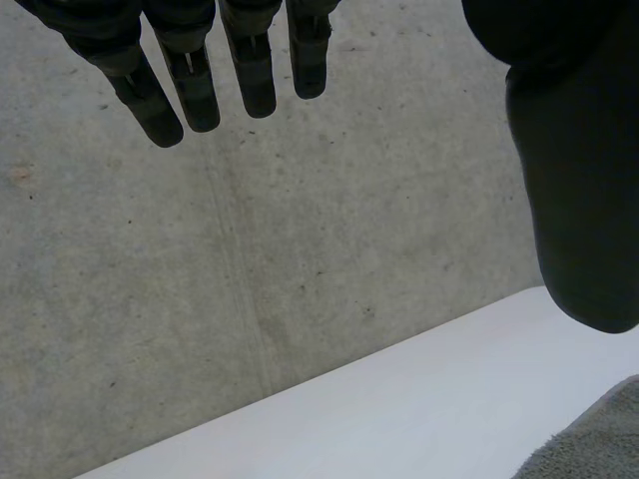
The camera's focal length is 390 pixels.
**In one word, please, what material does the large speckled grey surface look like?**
Concrete

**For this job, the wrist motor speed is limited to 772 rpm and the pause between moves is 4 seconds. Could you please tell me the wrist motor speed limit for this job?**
The wrist motor speed limit is 772 rpm.

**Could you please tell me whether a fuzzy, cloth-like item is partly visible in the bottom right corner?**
Yes, a fuzzy, cloth-like item is partly visible there.

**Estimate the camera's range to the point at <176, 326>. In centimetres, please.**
Around 57.8 cm

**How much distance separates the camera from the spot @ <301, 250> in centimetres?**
Around 67.0 cm

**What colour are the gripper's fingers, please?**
The gripper's fingers are black.

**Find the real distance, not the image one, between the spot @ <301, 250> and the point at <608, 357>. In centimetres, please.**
Around 46.8 cm

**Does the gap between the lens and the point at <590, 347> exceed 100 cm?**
No

